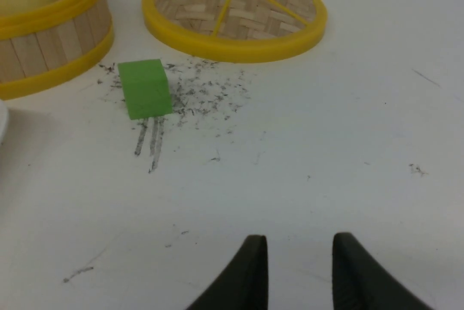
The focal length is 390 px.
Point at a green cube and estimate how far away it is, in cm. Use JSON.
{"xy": [145, 88], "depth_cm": 29.9}
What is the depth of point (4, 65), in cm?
30.1
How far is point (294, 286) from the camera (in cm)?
21.8
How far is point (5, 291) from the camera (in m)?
0.206
